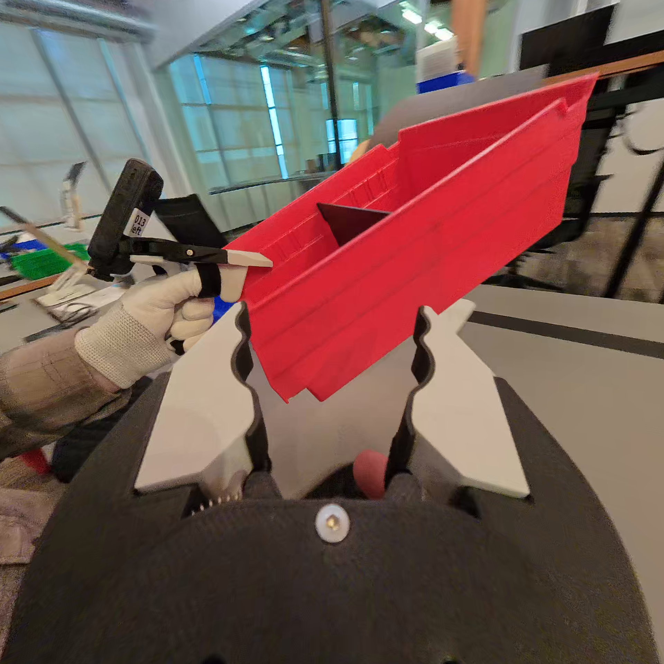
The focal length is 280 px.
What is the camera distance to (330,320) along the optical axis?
0.175 metres

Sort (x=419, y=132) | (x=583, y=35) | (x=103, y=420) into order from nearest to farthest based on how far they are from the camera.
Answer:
(x=419, y=132)
(x=103, y=420)
(x=583, y=35)

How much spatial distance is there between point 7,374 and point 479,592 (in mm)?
390

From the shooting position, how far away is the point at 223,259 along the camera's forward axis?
0.302m

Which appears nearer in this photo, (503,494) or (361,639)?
(361,639)

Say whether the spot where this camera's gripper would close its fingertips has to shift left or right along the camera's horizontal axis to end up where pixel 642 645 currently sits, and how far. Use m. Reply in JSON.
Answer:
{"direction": "right", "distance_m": 0.045}

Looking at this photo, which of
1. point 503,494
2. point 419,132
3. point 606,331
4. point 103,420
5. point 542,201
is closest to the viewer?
point 503,494

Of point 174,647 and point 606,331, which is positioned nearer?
point 174,647

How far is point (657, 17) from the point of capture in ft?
8.307

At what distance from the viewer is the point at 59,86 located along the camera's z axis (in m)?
3.544

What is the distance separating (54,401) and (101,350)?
0.065 metres

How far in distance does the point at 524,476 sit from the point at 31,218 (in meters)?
5.508

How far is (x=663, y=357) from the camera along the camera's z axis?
38.8cm

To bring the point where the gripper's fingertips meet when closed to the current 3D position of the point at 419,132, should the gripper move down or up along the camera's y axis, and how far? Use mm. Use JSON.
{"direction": "up", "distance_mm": 211}

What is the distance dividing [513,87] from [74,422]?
33.29 inches

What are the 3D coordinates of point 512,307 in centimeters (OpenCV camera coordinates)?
(35.8, -4.9, 55.2)

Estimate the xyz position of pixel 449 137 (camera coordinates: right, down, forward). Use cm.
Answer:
(12.1, -20.1, 28.7)

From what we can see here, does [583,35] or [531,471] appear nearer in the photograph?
[531,471]

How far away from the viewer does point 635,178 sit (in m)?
3.059

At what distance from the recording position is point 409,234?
170 mm

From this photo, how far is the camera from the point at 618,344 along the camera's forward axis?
42.2 cm

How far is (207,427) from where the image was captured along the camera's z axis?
0.071 meters

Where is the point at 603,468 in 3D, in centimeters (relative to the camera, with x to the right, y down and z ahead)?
(26.7, 13.5, 27.5)

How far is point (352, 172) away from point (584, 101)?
0.217 metres

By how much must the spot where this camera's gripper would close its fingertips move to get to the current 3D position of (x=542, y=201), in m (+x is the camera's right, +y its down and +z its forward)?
(0.160, -0.084, 0.060)

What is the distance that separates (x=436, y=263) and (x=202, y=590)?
0.641 feet

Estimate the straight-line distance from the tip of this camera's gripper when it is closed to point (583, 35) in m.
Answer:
1.869
